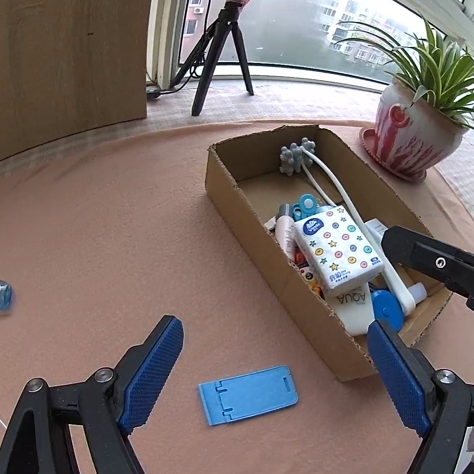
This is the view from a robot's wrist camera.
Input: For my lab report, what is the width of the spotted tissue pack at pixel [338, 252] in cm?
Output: 5.5 cm
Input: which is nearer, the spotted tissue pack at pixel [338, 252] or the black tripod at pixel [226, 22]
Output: the spotted tissue pack
